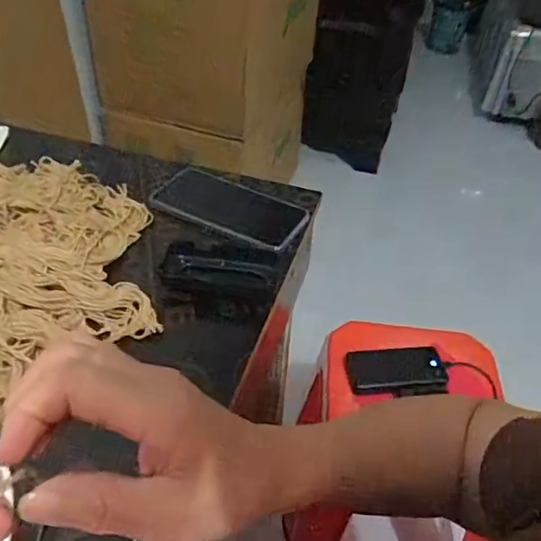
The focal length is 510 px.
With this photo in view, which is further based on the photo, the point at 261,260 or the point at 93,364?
the point at 261,260

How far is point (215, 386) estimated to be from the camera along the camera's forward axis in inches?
18.57

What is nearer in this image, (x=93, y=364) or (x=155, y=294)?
(x=93, y=364)

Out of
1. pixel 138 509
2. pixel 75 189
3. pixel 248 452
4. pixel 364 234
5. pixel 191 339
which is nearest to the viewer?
pixel 138 509

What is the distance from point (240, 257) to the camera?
1.651 feet

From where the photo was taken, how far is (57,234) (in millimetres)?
488

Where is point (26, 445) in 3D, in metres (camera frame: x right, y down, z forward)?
(-0.096, 0.069, 0.203)

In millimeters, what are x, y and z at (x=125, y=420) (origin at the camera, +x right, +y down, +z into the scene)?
(-58, 61, 206)

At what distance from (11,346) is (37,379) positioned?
20.6cm

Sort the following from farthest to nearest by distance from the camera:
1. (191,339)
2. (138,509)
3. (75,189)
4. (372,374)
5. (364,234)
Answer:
(364,234) > (372,374) > (75,189) > (191,339) > (138,509)

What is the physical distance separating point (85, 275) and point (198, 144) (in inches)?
45.96

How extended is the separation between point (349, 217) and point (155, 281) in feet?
2.021

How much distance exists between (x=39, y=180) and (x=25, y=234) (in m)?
0.079

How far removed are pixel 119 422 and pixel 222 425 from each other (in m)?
0.047

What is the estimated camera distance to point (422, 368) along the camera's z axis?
847mm

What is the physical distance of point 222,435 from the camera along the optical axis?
22.5 centimetres

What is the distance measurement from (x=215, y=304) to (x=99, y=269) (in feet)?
0.370

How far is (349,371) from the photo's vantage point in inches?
33.38

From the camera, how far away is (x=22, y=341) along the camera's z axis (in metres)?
0.395

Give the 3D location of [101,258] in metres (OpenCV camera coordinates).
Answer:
(-0.162, -0.011, 0.492)

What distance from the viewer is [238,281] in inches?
19.21

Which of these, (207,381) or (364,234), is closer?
(207,381)

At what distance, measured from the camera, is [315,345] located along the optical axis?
1045 millimetres
